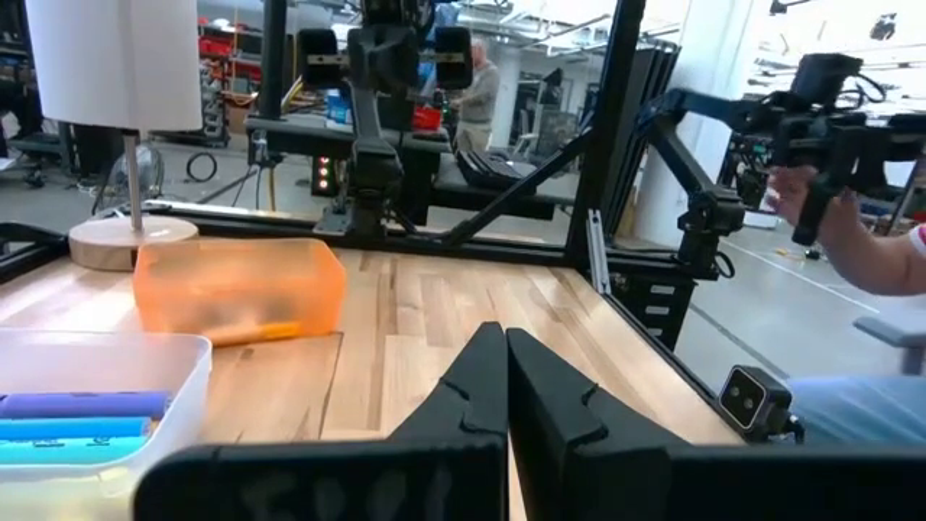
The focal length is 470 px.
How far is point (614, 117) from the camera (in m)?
0.741
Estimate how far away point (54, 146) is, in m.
3.071
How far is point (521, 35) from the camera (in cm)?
393.1
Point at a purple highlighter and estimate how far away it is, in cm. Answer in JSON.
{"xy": [52, 404], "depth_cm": 30.7}
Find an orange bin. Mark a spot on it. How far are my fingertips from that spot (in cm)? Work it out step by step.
Where the fingertips would meet: at (510, 347), depth ≈ 11.0 cm
Orange bin: at (239, 291), depth ≈ 42.2 cm
Forward = object depth − fingertip depth = 42.2 − 11.0 = 31.2 cm
Right of the fingertips ≈ -21.6 cm
Down from the fingertips ≈ 0.4 cm
Straight-line distance = √(forward² + right² + down²) = √(31.2² + (-21.6)² + 0.4²) = 37.9 cm
